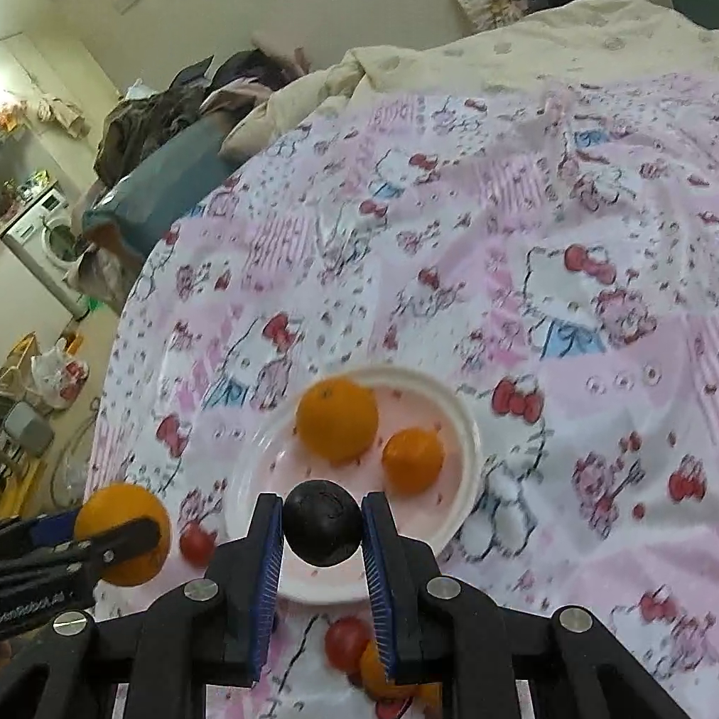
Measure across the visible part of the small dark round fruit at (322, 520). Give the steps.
Actual size ≈ 2.5 cm
Edges: (322, 479), (322, 567)
Size in the image = 567 − 479 = 88 px
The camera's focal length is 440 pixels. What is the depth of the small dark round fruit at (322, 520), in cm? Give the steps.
Distance = focal length × actual size / size in the image = 440 × 2.5 / 88 = 12.5 cm
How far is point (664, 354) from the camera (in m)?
0.238
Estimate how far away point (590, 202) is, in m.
0.348
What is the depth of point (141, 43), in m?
1.156
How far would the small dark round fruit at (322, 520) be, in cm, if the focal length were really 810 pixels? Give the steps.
Distance = focal length × actual size / size in the image = 810 × 2.5 / 88 = 23.0 cm
